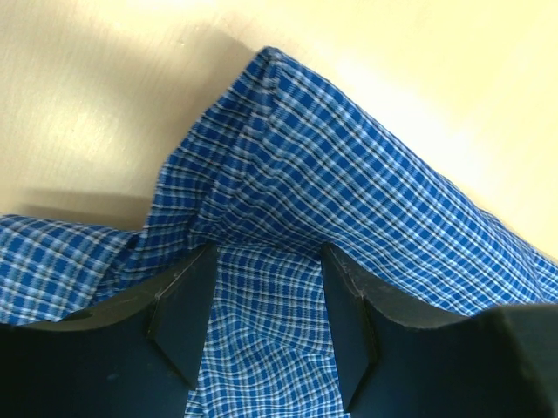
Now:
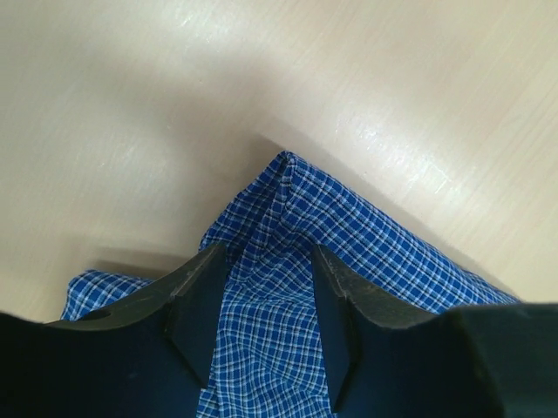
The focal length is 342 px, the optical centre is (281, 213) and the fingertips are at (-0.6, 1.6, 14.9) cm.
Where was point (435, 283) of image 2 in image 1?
[449, 224]
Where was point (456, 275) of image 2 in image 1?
[473, 215]
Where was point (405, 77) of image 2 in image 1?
out of view
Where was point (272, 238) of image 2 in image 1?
[252, 167]
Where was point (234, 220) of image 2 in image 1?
[203, 146]
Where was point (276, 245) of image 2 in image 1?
[257, 175]
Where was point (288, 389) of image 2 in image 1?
[276, 350]
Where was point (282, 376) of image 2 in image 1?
[269, 334]
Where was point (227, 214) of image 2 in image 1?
[192, 137]
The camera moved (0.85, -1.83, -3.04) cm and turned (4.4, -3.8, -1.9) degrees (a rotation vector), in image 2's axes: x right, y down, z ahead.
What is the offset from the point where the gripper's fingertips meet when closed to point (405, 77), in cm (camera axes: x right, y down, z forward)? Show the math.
Same point in image 1: out of view, so can't triangulate
Depth ≈ 15.8 cm
Right of the camera = (x − centre x) × depth ÷ focal length = (405 − 281) × 15.8 ÷ 342 = 5.7 cm
Down from the camera = (y − centre y) × depth ÷ focal length = (77 − 213) × 15.8 ÷ 342 = -6.3 cm
From the fingertips = (right, down, depth) − fingertips = (5.7, -6.3, 15.8) − (-0.6, 1.6, 14.9) = (6.3, -7.9, 0.9) cm
If I closed now, would that point be between the fingertips? no
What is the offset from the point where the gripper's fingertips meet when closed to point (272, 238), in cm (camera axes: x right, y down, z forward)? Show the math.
Same point in image 1: (252, 167)
Lens distortion: small
Without the rotation = (252, 167) rotated by (-4.4, 3.8, 1.9) degrees = (276, 193)
Shift in y = 193 − 238 = -45 px
Pixels from centre = 193 − 213 = -20 px
Depth = (focal length × move down − pixels from centre × move ahead) ÷ shift = (342 × (-1.83) − (-20) × (-3.04)) ÷ (-45) = (-625.86 − 60.8) ÷ (-45) = -686.66 ÷ (-45) = 15.3 cm
Right of the camera = (x − centre x) × depth ÷ focal length = (272 − 281) × 15.3 ÷ 342 = -0.4 cm
Down from the camera = (y − centre y) × depth ÷ focal length = (238 − 213) × 15.3 ÷ 342 = 1.1 cm
From the fingertips = (right, down, depth) − fingertips = (-0.4, 1.1, 15.3) − (-0.6, 1.6, 14.9) = (0.2, -0.5, 0.4) cm
If I closed now, would that point be between the fingertips? maybe
